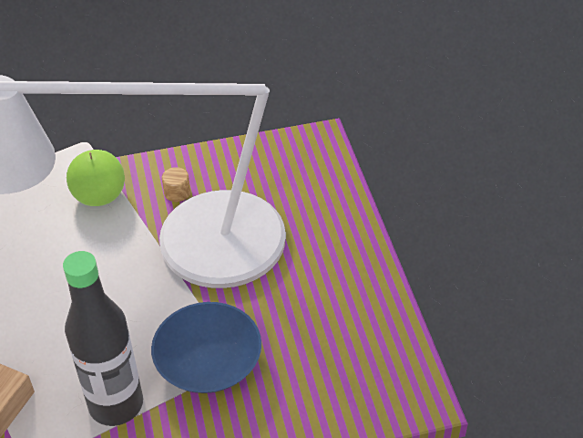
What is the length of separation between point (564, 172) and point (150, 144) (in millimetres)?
1023

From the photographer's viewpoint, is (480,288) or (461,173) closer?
(480,288)

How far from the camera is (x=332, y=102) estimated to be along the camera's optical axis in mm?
2617

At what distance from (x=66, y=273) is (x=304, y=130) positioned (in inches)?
21.57

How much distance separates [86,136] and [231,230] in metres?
1.407

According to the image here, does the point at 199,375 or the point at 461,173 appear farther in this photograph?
the point at 461,173

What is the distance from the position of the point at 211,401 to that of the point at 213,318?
101 mm

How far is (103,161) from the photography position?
124.4 cm

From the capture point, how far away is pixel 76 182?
48.76 inches

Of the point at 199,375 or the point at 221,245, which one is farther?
the point at 221,245

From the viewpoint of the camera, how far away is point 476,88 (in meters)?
2.649

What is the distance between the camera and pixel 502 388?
2013mm

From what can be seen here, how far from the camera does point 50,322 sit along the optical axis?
115.7 centimetres

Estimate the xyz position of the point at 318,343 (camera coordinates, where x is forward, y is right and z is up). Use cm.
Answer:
(113.2, 3.0, -14.1)

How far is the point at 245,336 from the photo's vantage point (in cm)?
112.2

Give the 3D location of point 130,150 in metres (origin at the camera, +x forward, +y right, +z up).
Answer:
(2.505, -0.403, 0.172)

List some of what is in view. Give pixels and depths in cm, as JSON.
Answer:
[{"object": "bowl", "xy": [206, 347], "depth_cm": 112.5}]

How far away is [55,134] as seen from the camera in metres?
2.548
